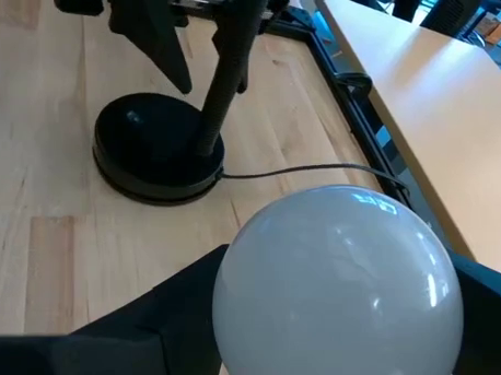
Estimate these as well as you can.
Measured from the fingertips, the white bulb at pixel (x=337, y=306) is 4.0 centimeters away.
